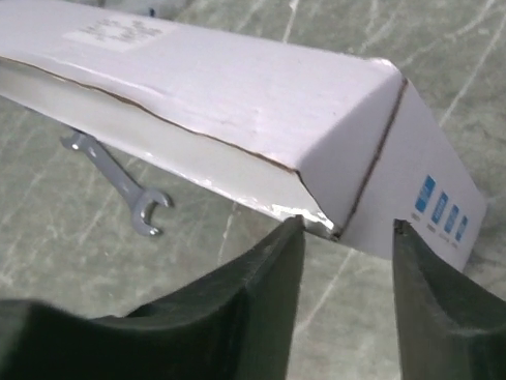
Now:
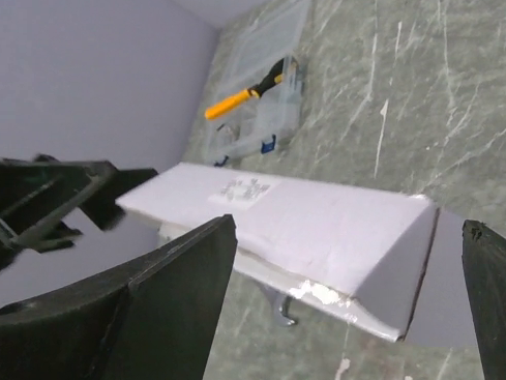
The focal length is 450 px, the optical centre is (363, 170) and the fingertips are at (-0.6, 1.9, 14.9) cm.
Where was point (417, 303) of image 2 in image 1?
[362, 196]
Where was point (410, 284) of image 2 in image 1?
[359, 169]
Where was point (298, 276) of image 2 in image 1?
[206, 138]
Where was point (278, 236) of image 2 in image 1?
[176, 87]
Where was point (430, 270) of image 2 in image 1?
[384, 156]
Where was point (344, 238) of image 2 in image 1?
[277, 98]
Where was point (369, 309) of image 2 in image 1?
[310, 189]
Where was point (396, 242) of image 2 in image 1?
[354, 109]
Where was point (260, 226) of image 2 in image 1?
[146, 72]
